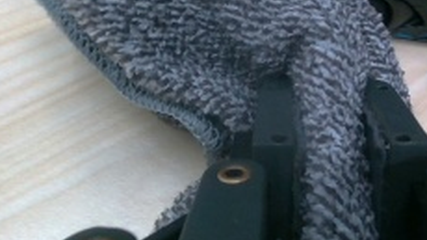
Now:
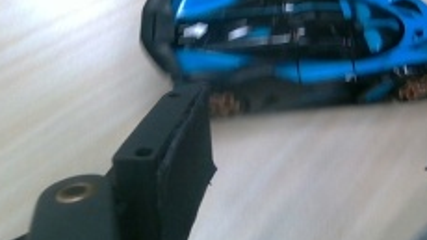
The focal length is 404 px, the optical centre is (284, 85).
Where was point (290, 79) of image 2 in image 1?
out of view
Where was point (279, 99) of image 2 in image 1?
[423, 23]
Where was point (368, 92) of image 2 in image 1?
out of view
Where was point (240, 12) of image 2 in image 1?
out of view
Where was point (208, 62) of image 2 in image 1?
out of view
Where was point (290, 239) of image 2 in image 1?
hidden
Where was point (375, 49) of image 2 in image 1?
out of view
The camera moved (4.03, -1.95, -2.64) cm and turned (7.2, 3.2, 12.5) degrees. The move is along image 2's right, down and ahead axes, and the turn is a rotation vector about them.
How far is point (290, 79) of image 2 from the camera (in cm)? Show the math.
In image 1: out of view, so can't triangulate
Estimated depth ≈ 17.0 cm
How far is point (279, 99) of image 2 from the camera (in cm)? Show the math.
In image 1: (423, 23)
Lens distortion: small
With the camera's turn undone = (423, 23) rotated by (-7.2, -3.2, -12.5) degrees = (386, 49)
Disparity in x = 386 - 279 = 107 px
Pixels from centre = 386 - 284 = 102 px
Depth = (focal length · move right - pixels from centre · move ahead) / disparity = (404 · 4.03 - 102 · (-2.64)) / 107 = (1628.12 - (-269.28)) / 107 = 1897.4 / 107 = 17.7 cm
